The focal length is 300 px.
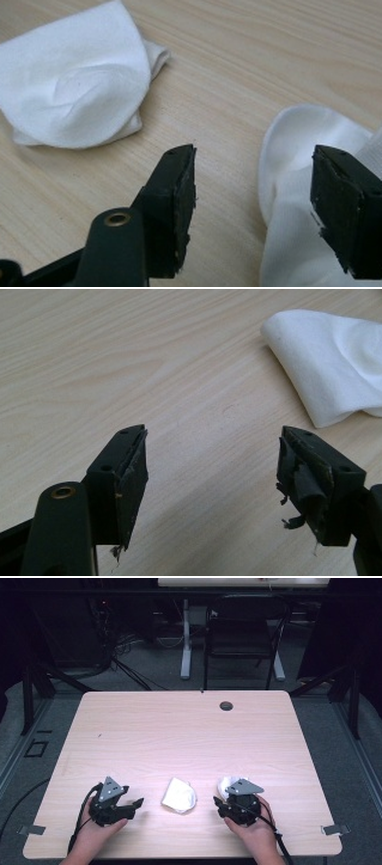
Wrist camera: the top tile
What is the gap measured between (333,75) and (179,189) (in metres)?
0.145

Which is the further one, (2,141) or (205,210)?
(2,141)

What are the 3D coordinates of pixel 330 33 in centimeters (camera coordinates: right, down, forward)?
(9.6, -7.6, 19.7)

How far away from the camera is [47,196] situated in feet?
0.480

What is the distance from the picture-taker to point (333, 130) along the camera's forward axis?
13.3cm

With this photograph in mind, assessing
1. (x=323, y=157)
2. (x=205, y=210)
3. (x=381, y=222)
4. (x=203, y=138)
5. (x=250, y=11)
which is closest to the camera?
(x=381, y=222)

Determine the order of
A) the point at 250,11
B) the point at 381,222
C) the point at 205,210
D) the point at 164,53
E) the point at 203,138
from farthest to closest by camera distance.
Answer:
the point at 250,11 > the point at 164,53 > the point at 203,138 > the point at 205,210 > the point at 381,222

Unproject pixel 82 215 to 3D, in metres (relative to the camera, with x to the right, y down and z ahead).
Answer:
(-0.048, 0.032, 0.140)

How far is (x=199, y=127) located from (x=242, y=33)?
8.3 centimetres

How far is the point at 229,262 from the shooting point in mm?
122

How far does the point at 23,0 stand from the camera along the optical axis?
237 mm

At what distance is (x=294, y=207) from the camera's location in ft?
0.302

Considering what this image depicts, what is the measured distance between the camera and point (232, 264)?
0.122 meters

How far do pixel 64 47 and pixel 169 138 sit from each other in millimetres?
78

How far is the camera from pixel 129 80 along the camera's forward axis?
159 millimetres

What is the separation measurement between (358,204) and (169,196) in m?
0.044

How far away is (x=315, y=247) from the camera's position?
10.2 centimetres

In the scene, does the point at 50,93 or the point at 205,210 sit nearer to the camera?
the point at 205,210

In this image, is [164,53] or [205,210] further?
[164,53]

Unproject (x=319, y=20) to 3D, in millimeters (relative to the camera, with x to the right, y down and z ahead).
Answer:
(92, -89, 206)

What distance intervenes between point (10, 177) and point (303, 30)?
0.195 metres

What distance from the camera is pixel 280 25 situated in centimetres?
20.5

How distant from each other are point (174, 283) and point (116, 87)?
9.6cm
